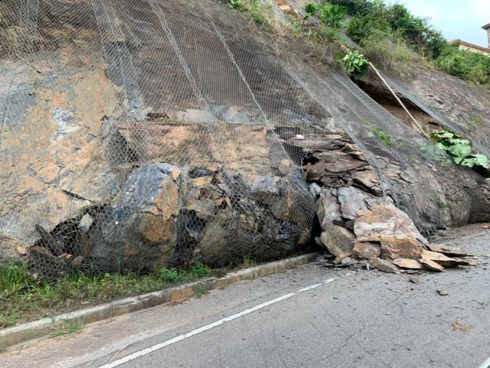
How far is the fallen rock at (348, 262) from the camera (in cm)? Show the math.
Edges: (340, 262), (357, 262)
Real span: about 28.5 cm
Span in the image = 357 - 340 = 17 px
Focal length: about 370 px
Depth = focal length * real span / span in the image = 370 * 28.5 / 17 = 620.3 cm
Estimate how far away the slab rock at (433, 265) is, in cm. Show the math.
Edges: (418, 260), (444, 270)
Real span: about 41.8 cm
Span in the image = sqrt((444 - 418)^2 + (270 - 260)^2) = 28 px
Depth = focal length * real span / span in the image = 370 * 41.8 / 28 = 552.4 cm
